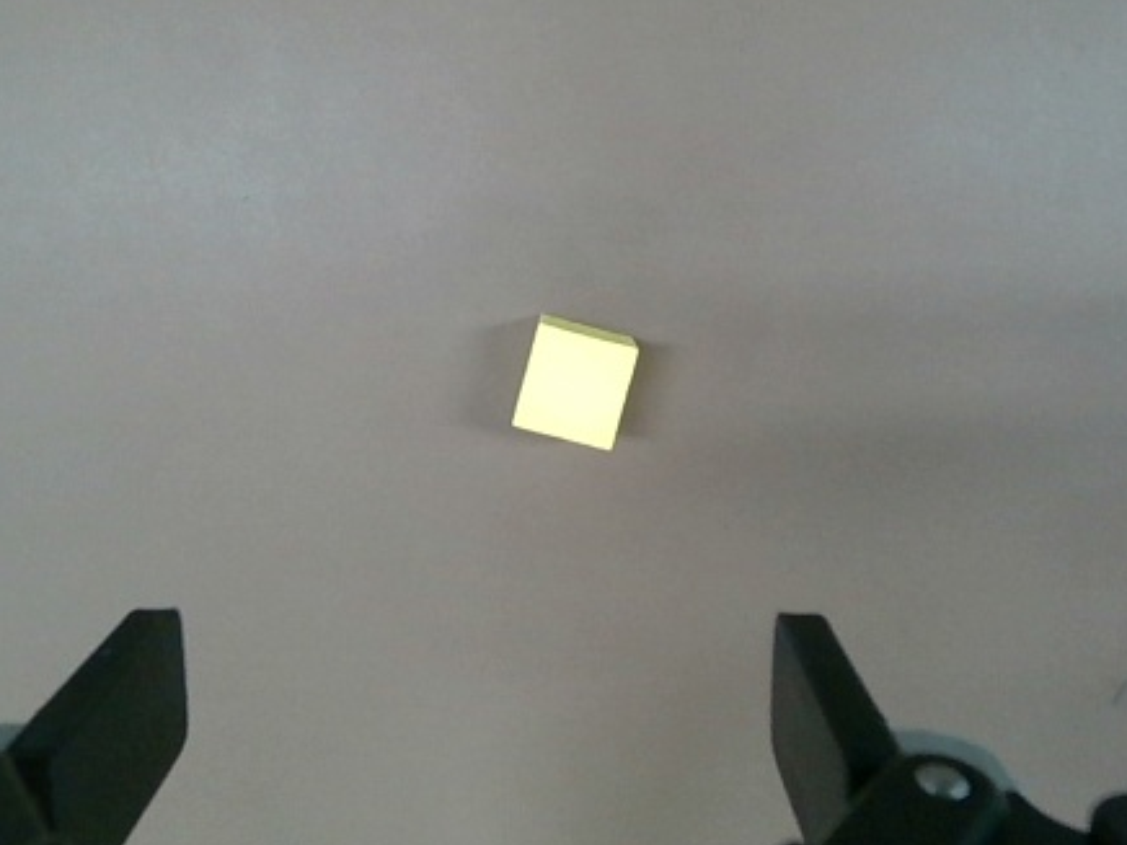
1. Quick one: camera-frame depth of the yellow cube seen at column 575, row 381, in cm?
58.3 centimeters.
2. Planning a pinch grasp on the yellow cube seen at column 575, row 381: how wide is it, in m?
0.060 meters.
